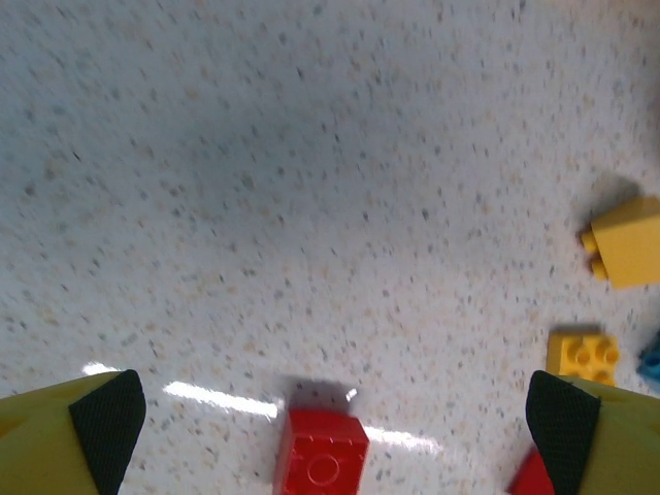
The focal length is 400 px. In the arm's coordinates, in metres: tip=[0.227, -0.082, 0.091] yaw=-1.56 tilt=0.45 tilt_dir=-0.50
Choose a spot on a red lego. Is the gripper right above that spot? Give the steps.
Red lego: at (324, 443)
Going straight down, the gripper lands at: (292, 311)
Offset right in the image: about 0.009 m
Offset up in the image: about -0.048 m
Image right, in the arm's axes = (cos(yaw), sin(yaw)) = (cos(-1.56), sin(-1.56)) = (0.011, -1.000)
Image up, in the arm's axes = (-sin(yaw), cos(yaw)) = (1.000, 0.011)
Move = offset right * image right + offset up * image up = 0.009 * (0.011, -1.000) + (-0.048) * (1.000, 0.011) = (-0.048, -0.010) m
New position = tip + move = (0.227, -0.082) + (-0.048, -0.010) = (0.179, -0.092) m
Distance to move = sqrt((-0.048)^2 + (-0.010)^2) = 0.049 m
Lined up (within 0.02 m)? 0.049 >= 0.02, so no
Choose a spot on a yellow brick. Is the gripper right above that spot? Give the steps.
Yellow brick: at (585, 356)
Going straight down, the gripper lands at: (292, 311)
Offset right in the image: about 0.139 m
Offset up in the image: about -0.025 m
Image right, in the arm's axes = (cos(yaw), sin(yaw)) = (cos(-1.56), sin(-1.56)) = (0.011, -1.000)
Image up, in the arm's axes = (-sin(yaw), cos(yaw)) = (1.000, 0.011)
Move = offset right * image right + offset up * image up = 0.139 * (0.011, -1.000) + (-0.025) * (1.000, 0.011) = (-0.023, -0.139) m
New position = tip + move = (0.227, -0.082) + (-0.023, -0.139) = (0.204, -0.221) m
Distance to move = sqrt((-0.023)^2 + (-0.139)^2) = 0.141 m
Lined up (within 0.02 m)? 0.141 >= 0.02, so no
